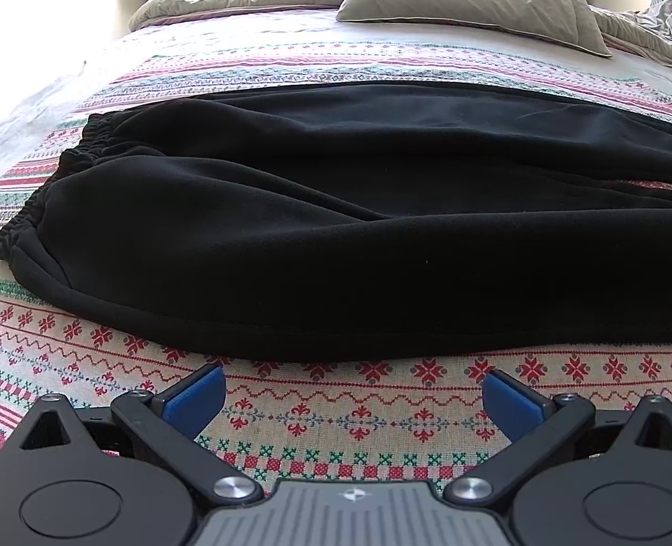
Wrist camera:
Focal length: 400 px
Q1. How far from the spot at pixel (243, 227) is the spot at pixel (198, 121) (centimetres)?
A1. 16.1 centimetres

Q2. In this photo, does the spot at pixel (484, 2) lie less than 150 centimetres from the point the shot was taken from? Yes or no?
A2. yes

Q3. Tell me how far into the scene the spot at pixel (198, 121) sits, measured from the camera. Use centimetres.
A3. 31.8 centimetres

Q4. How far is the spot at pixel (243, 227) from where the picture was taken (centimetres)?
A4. 21.9 centimetres

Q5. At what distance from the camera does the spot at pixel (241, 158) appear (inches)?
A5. 12.2 inches

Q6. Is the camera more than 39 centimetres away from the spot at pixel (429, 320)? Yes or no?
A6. no

